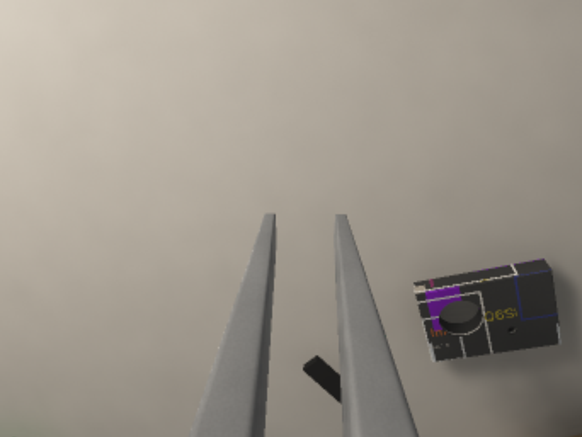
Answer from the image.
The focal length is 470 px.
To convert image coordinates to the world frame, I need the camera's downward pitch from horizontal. 64 degrees
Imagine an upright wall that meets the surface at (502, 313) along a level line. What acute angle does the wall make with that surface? 90 degrees
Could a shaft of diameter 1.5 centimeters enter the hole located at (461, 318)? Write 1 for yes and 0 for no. 1
